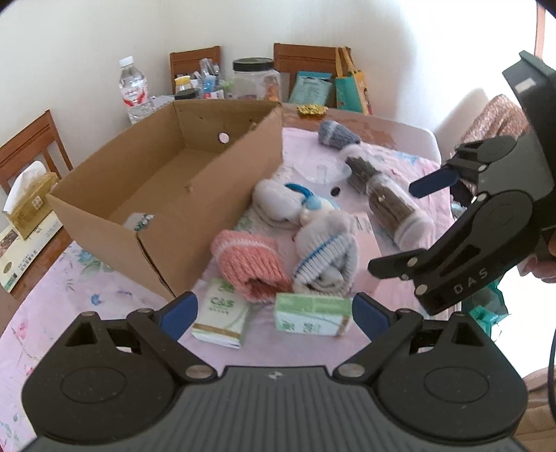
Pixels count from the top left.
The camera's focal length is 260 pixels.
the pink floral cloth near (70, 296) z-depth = 0.25 metres
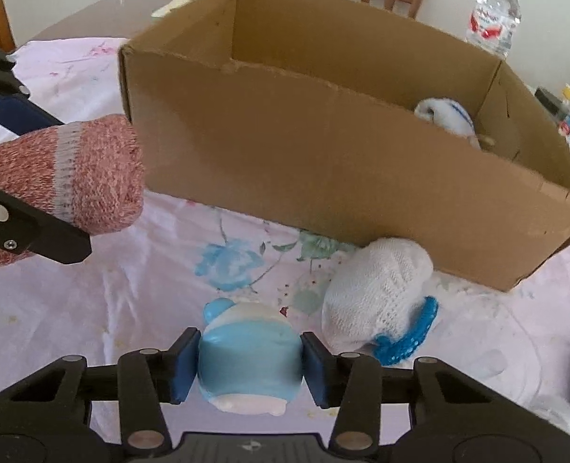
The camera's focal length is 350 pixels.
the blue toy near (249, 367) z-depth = 0.11 metres
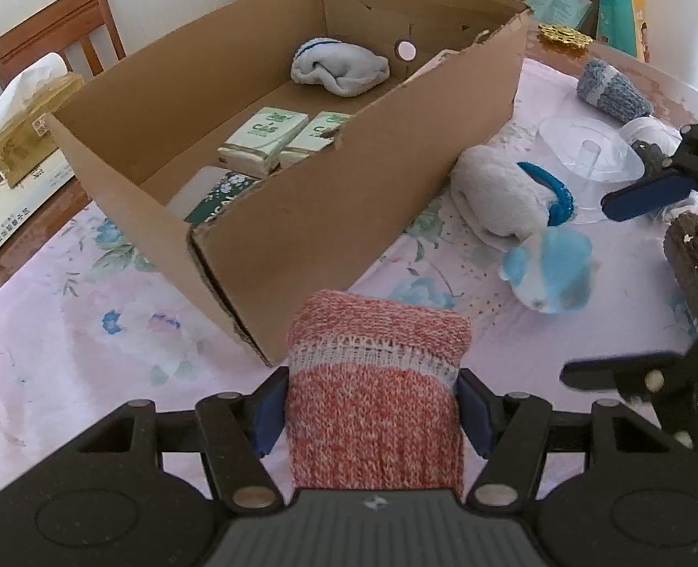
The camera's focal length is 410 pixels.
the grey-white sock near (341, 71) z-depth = 0.33 metres
